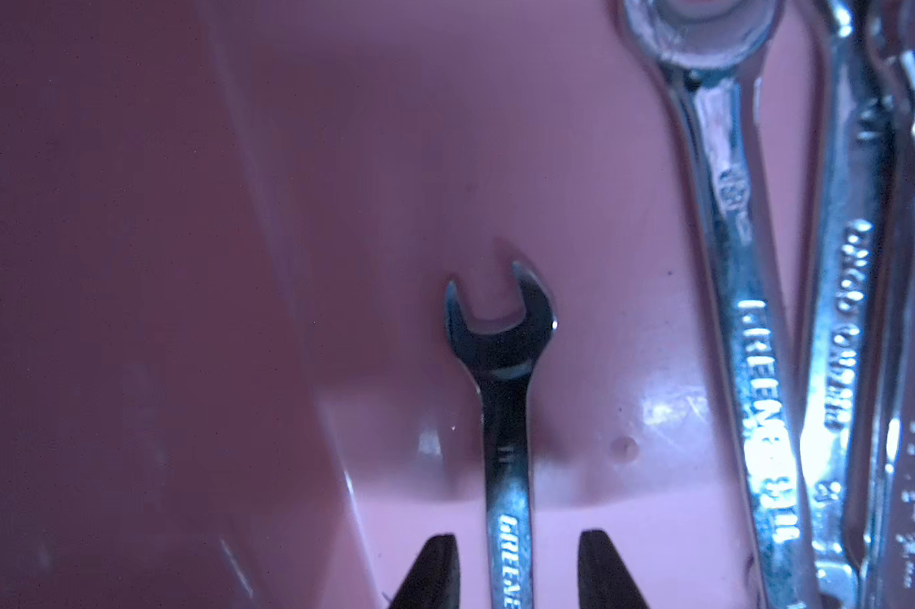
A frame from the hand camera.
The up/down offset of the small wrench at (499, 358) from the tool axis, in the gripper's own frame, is 0.030 m up.
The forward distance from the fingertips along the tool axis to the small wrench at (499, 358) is 0.014 m.
